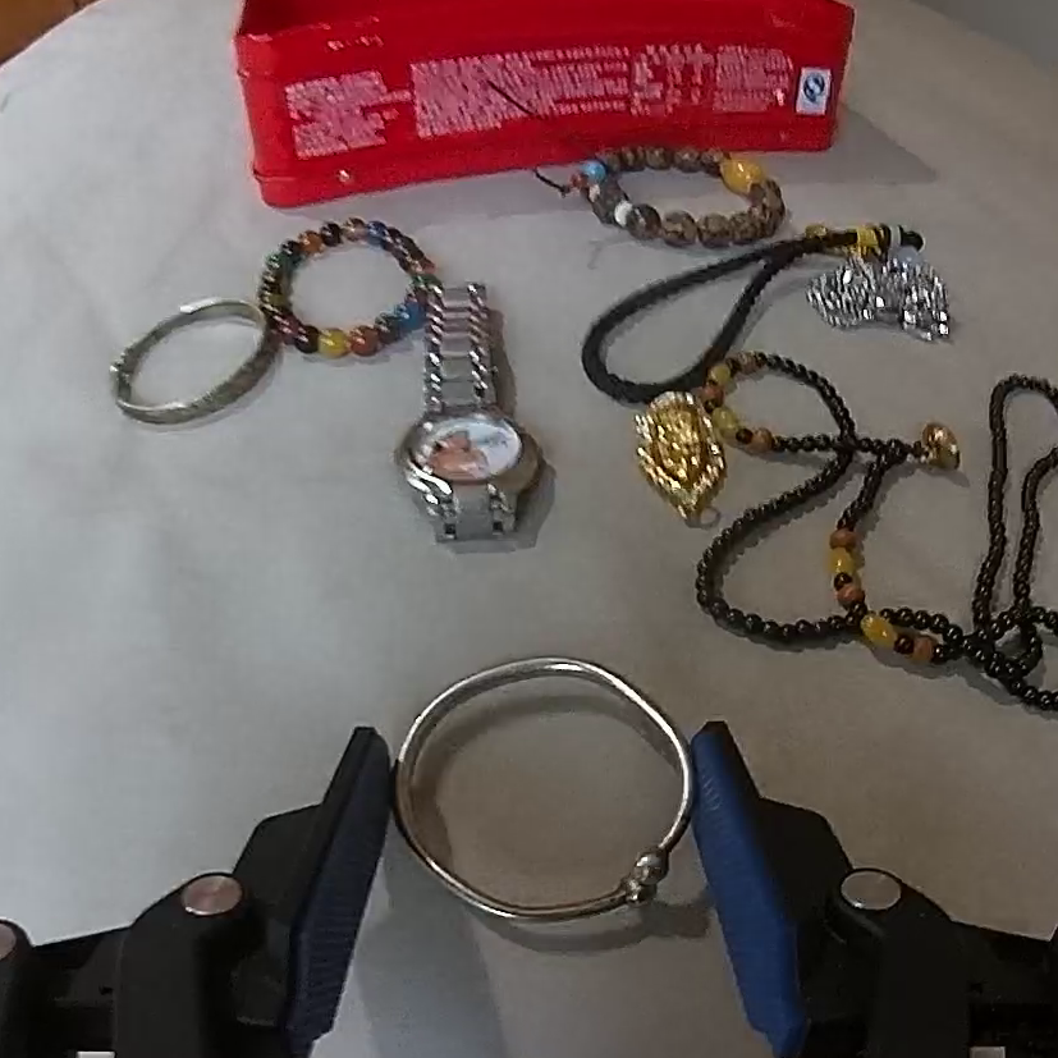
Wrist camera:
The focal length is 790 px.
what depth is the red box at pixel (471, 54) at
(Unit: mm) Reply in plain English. The red box at pixel (471, 54) lies at roughly 232 millimeters from the camera.
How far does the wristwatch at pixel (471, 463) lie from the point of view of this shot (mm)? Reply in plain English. The wristwatch at pixel (471, 463) appears at a camera distance of 166 millimeters.
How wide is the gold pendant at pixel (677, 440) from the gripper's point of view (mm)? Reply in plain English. Measured across, the gold pendant at pixel (677, 440) comes to 25 millimeters.
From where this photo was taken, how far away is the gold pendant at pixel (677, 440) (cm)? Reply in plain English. From the lens, the gold pendant at pixel (677, 440) is about 17.4 centimeters away.
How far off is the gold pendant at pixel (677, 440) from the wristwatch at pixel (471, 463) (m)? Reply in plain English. The gold pendant at pixel (677, 440) lies at a distance from the wristwatch at pixel (471, 463) of about 0.047 meters.
